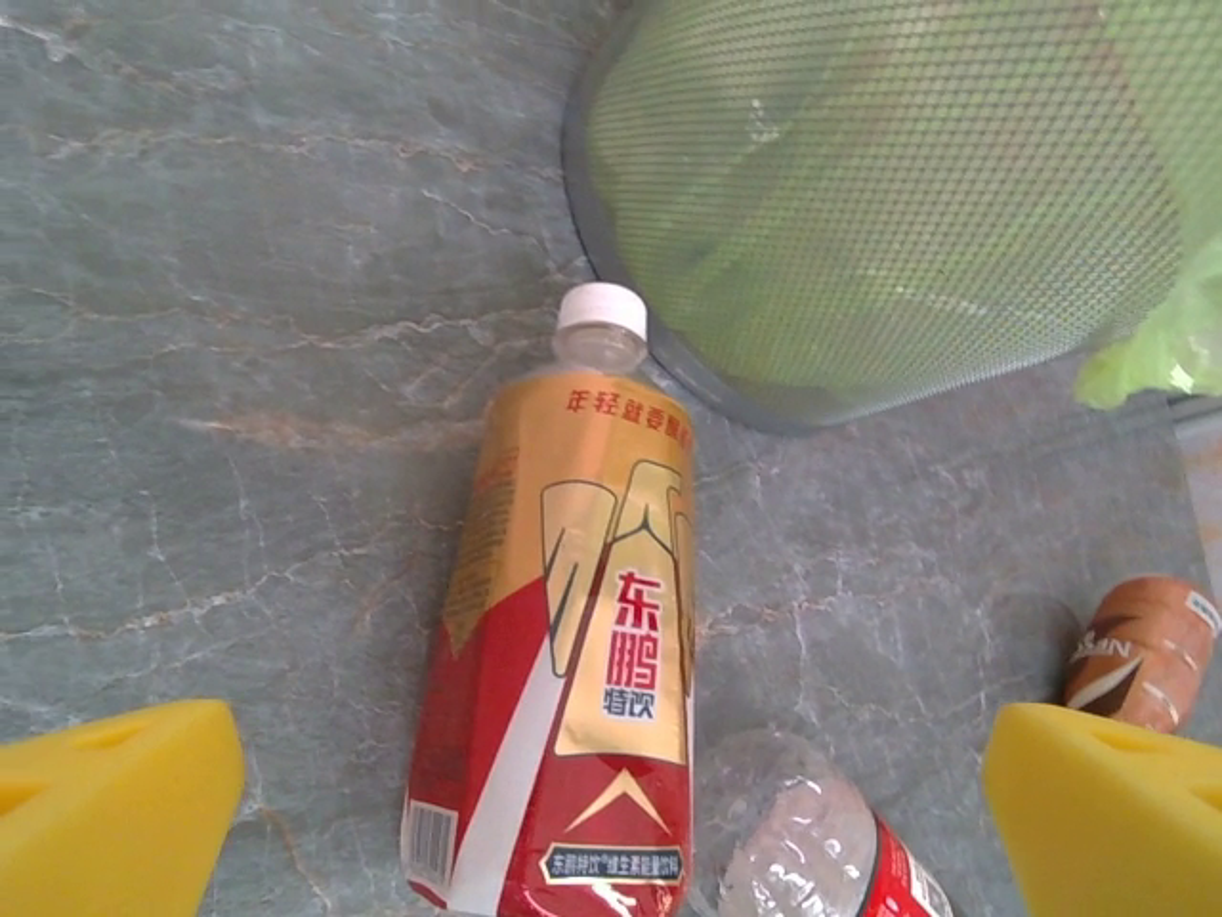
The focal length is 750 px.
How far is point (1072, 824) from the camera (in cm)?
7.9
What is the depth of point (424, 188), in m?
0.272
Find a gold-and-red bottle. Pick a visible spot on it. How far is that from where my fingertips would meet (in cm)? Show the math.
Where the fingertips would meet: pixel (611, 738), depth: about 9.4 cm
Gold-and-red bottle: pixel (548, 782), depth: about 17.0 cm
Ahead = object depth - fingertip depth = 17.0 - 9.4 = 7.6 cm
Right of the fingertips: about -1.3 cm
Down from the fingertips: about 3.8 cm
Straight-line distance = sqrt(ahead^2 + right^2 + down^2) = sqrt(7.6^2 + (-1.3)^2 + 3.8^2) = 8.6 cm
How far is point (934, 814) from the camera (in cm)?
33.6
